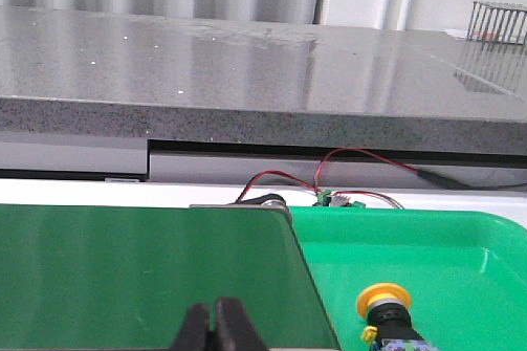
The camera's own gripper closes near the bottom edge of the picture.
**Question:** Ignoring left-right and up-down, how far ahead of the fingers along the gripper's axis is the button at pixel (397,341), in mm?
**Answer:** The button at pixel (397,341) is 181 millimetres ahead.

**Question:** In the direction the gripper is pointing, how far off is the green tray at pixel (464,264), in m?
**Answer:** Roughly 0.318 metres.

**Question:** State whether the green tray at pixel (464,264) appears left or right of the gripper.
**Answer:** The green tray at pixel (464,264)? right.

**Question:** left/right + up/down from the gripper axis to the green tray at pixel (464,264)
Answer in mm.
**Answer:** The gripper should go 222 millimetres to the right and 145 millimetres down.

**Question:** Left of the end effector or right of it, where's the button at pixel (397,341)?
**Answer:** That's right.

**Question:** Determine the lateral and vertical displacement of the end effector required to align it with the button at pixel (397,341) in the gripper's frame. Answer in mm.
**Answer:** In the end effector's frame, pointing the fingers straight at the button at pixel (397,341) calls for a shift of 115 millimetres to the right and 128 millimetres down.

